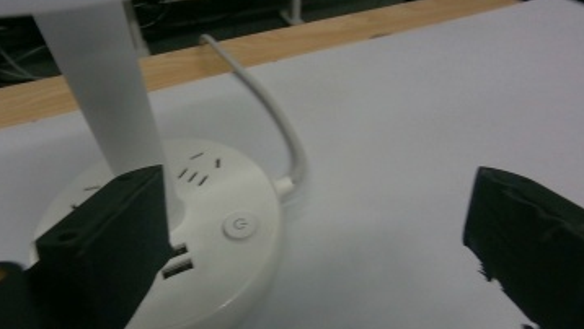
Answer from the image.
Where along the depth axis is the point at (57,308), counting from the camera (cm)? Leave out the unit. 6.3
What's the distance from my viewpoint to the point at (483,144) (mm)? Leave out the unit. 260
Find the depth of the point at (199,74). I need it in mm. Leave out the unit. 342
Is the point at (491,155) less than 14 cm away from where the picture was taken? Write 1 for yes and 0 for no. 0
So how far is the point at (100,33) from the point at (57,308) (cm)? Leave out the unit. 7.4
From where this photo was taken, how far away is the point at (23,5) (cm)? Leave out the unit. 6.2
